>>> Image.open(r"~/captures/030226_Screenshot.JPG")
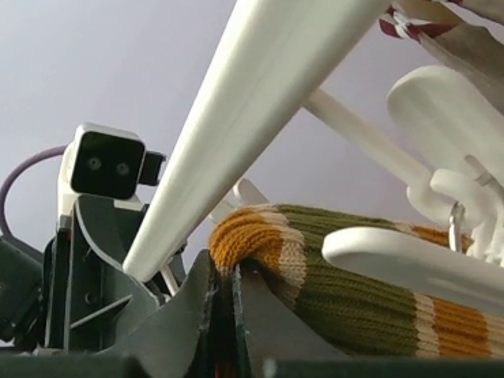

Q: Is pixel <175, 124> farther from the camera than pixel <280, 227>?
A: yes
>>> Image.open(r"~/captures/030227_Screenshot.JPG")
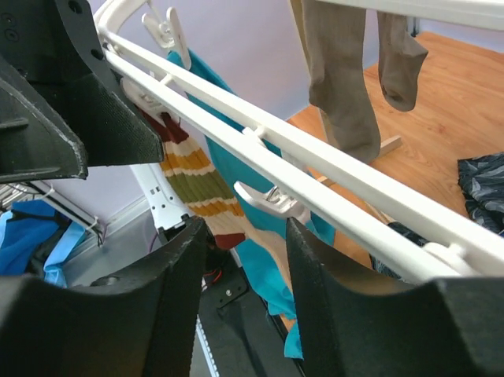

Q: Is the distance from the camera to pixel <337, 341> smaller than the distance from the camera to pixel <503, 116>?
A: yes
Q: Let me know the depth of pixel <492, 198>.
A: 44.8cm
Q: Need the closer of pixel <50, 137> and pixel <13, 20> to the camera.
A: pixel <50, 137>
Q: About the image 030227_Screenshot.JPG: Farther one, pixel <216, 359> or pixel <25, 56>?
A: pixel <216, 359>
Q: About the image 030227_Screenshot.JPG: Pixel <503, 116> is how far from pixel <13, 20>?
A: 72.5cm
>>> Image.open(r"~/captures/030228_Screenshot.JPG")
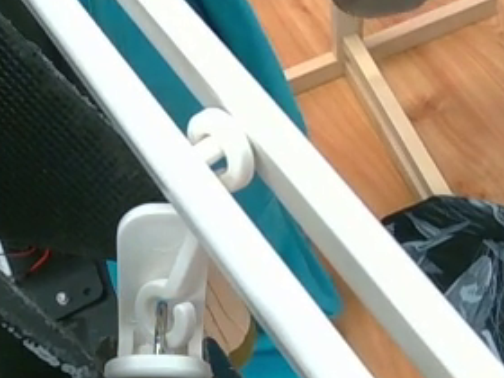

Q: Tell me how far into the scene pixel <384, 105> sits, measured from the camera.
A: 59.4cm
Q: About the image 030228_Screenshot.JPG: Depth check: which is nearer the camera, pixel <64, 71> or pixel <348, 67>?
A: pixel <64, 71>
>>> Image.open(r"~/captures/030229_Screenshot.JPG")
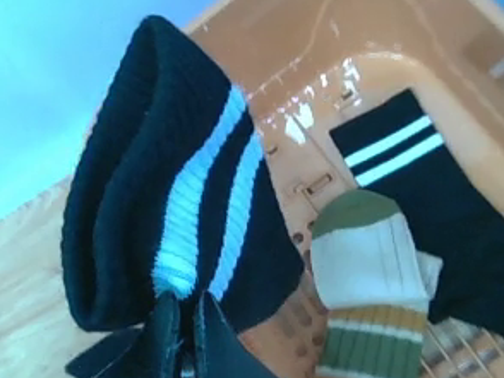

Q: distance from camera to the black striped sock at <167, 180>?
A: 14.4cm
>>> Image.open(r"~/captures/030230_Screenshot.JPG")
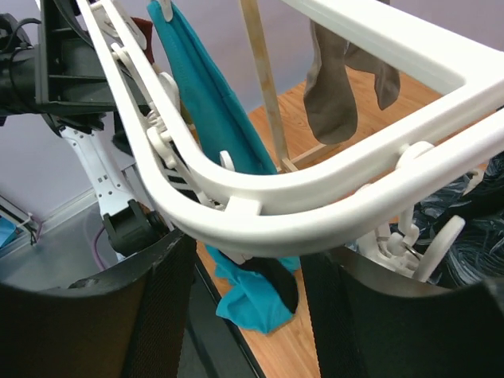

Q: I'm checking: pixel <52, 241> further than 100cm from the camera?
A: no
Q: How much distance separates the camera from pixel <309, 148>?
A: 69.4cm
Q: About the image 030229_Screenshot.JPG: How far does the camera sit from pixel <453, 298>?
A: 47.1cm
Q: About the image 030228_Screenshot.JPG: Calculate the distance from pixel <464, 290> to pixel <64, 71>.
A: 42.6cm
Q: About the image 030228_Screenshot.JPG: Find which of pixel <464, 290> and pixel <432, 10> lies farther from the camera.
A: pixel <432, 10>
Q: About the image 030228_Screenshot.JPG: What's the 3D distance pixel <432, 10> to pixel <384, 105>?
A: 10.8cm
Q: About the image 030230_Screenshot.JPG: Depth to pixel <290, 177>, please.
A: 8.4cm
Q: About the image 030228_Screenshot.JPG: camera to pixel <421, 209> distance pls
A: 54.3cm
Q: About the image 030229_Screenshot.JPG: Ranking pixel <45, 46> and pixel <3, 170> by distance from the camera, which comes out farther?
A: pixel <3, 170>
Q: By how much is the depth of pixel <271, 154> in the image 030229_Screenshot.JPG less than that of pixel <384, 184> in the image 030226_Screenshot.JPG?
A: 17.5cm
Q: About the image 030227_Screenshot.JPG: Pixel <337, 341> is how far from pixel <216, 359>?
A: 50.3cm
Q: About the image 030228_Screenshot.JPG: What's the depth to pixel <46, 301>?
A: 56.7cm
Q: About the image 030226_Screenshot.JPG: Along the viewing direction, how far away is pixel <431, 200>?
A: 17.6cm
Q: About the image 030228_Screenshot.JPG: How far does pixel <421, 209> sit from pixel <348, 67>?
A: 15.4cm
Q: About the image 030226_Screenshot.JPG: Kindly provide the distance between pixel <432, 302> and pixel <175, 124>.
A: 59.3cm
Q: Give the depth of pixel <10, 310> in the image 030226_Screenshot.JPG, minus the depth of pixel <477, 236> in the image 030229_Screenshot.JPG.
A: -15.8cm
